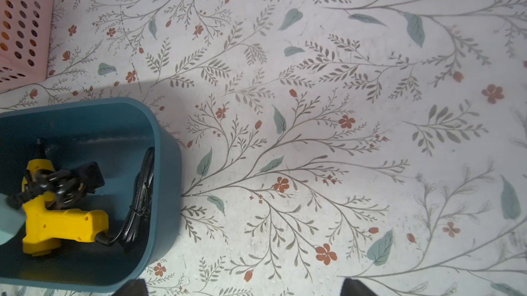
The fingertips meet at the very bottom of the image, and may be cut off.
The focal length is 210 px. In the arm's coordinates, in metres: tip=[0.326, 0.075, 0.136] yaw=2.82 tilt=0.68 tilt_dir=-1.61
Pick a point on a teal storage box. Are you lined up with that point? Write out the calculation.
Teal storage box: at (106, 131)
Spot straight below the gripper: (272, 249)
Gap right in the image ≈ -0.207 m
Gap up in the image ≈ 0.129 m
Image right, in the arm's axes = (cos(yaw), sin(yaw)) = (cos(2.82), sin(2.82)) = (-0.949, 0.316)
Image up, in the arm's axes = (-sin(yaw), cos(yaw)) = (-0.316, -0.949)
Move = gap right * image right + gap up * image up = -0.207 * (-0.949, 0.316) + 0.129 * (-0.316, -0.949) = (0.156, -0.188) m
New position = tip + move = (0.326, 0.075) + (0.156, -0.188) = (0.482, -0.113) m
Length of the move = sqrt(0.156^2 + (-0.188)^2) = 0.244 m
Lined up (within 0.02 m)? 0.244 >= 0.02, so no
